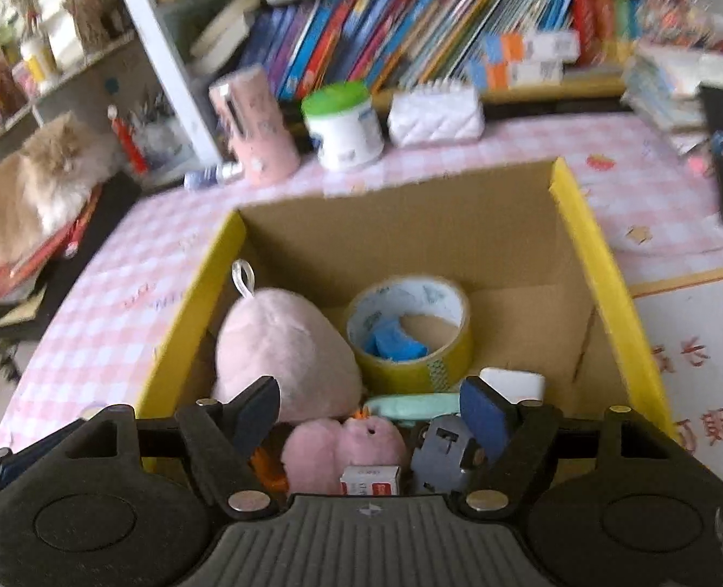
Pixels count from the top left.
Would the spot at 388,393 be farther from the viewpoint than the spot at 592,68?

no

Find the distance between the spot at 427,132 and the camera.

50.1 centimeters

What distance is the spot at 637,287 from the camera at?

28.5 centimeters

